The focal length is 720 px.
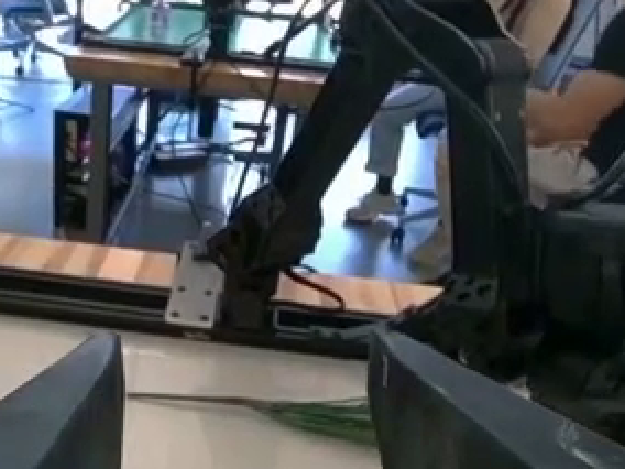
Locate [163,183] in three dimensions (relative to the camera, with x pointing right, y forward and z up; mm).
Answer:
(-673, 3149, 228)

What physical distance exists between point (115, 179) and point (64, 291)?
1943mm

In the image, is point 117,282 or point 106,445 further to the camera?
point 117,282

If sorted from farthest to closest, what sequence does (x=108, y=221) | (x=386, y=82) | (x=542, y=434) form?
(x=108, y=221), (x=386, y=82), (x=542, y=434)

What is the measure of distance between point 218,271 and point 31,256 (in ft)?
0.751

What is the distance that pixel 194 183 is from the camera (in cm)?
321.2

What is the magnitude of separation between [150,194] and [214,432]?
8.245ft

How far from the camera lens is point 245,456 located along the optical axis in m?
0.591

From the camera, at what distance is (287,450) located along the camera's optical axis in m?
0.608

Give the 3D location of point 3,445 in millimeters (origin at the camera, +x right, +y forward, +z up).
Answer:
(-30, 65, -21)

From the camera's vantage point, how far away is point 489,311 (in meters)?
0.491

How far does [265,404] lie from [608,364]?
309 mm

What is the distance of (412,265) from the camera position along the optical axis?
299.9cm

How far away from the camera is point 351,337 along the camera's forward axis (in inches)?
29.71

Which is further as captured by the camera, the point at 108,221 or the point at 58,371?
the point at 108,221

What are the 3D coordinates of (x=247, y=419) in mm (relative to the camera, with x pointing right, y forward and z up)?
(-60, 634, -165)

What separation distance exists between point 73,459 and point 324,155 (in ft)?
1.814

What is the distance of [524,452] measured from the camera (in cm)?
7.3

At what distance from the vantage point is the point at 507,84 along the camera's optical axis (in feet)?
1.580

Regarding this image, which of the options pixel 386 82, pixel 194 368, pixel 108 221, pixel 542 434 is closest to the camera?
pixel 542 434

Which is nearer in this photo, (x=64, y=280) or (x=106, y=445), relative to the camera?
(x=106, y=445)

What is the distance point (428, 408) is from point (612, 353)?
39.1 centimetres

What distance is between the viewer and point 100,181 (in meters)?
2.191
